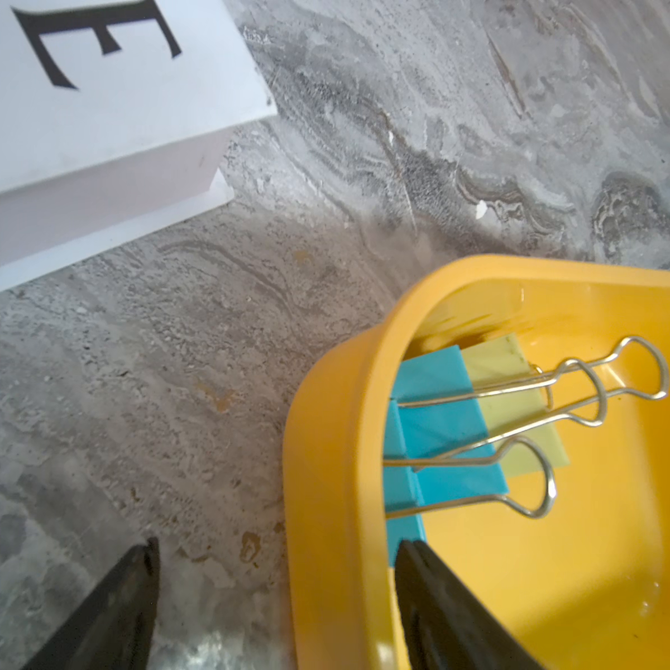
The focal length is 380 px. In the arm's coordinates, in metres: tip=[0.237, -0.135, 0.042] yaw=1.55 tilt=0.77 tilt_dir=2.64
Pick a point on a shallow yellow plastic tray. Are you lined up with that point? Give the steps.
Shallow yellow plastic tray: pixel (563, 273)
Spot straight below the gripper: (280, 550)
Offset right in the image: about 0.064 m
Offset up in the image: about 0.064 m
Image right, in the arm's axes = (cos(yaw), sin(yaw)) = (cos(1.55), sin(1.55)) = (0.021, 1.000)
Image up, in the arm's axes = (-sin(yaw), cos(yaw)) = (-1.000, 0.021)
Move = offset right * image right + offset up * image up = 0.064 * (0.021, 1.000) + 0.064 * (-1.000, 0.021) = (-0.063, 0.065) m
Target = tip + move = (0.237, -0.135) + (-0.063, 0.065) = (0.174, -0.070) m
Length of the move = sqrt((-0.063)^2 + 0.065^2) = 0.091 m
Lined up (within 0.02 m)? 0.091 >= 0.02, so no
